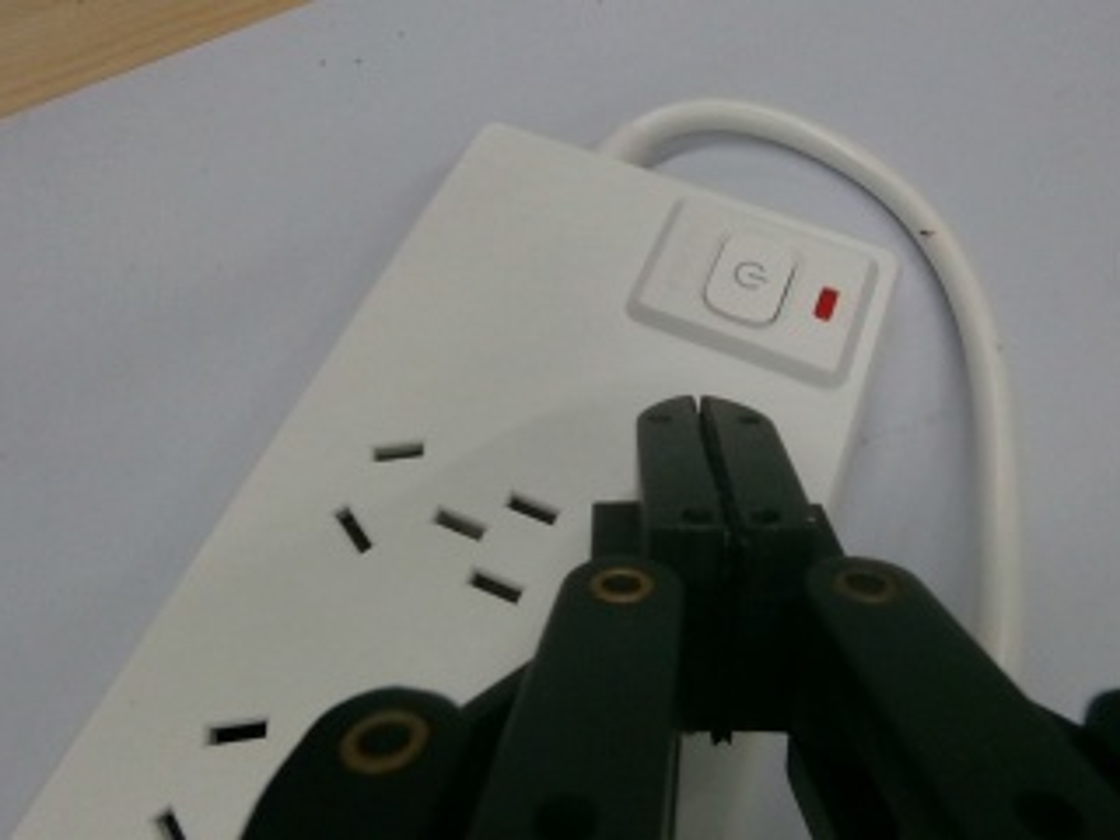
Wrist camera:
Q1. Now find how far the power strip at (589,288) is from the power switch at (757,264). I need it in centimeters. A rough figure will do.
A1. The segment joining the power switch at (757,264) and the power strip at (589,288) has a length of 3 centimeters.

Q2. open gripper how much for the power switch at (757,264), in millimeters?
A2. Edge to edge, the power switch at (757,264) spans 13 millimeters.

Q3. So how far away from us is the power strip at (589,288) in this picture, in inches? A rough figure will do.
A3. The estimated depth of the power strip at (589,288) from the camera is 5 inches.

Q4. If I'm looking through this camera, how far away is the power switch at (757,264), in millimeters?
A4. The power switch at (757,264) lies at roughly 133 millimeters from the camera.

